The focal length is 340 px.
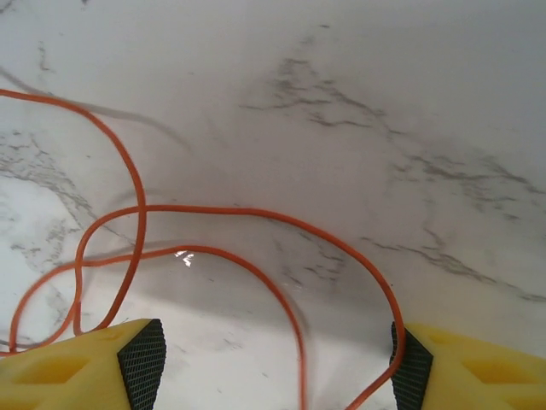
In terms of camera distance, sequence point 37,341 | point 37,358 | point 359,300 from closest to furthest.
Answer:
point 37,358, point 359,300, point 37,341

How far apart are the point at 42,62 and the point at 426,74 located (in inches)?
4.06

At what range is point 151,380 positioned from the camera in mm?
91

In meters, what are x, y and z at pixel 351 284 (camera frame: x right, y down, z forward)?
(0.021, 0.021, 0.091)

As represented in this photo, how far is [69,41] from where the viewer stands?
0.301 ft

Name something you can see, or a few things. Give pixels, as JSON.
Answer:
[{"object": "cable", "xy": [256, 213]}]

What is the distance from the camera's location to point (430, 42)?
7.2 centimetres

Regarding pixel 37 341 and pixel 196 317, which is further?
pixel 37 341

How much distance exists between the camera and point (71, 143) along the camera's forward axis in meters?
0.101

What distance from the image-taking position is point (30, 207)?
11.1 centimetres

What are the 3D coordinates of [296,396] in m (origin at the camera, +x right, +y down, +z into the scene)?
(0.007, 0.060, 0.106)

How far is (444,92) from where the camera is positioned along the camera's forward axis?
0.074m

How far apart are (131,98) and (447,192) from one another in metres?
0.085

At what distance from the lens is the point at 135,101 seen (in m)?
0.092

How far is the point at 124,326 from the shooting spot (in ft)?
0.276

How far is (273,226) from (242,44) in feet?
0.153

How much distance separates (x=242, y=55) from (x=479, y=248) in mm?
74

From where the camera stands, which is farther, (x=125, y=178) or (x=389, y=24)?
(x=125, y=178)
